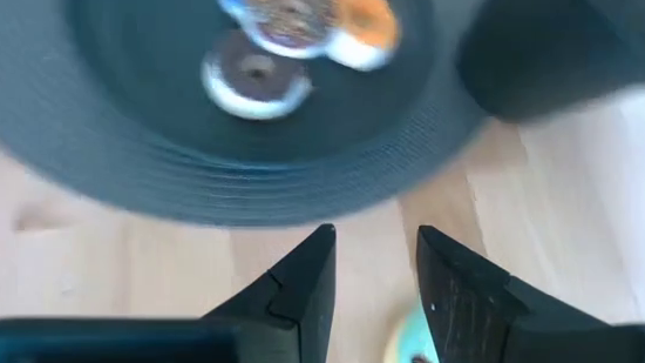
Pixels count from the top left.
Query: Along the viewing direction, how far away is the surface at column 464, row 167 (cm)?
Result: The depth is 22.9 cm.
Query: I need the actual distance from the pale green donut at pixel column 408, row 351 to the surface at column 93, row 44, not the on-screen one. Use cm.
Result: Just about 21.1 cm.
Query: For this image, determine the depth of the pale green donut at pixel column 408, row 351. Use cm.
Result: Close to 16.6 cm.
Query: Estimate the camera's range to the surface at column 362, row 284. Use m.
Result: It's 0.197 m away.
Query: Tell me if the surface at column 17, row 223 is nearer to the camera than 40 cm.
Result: yep
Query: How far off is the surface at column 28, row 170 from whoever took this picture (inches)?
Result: Maybe 7.4 in.
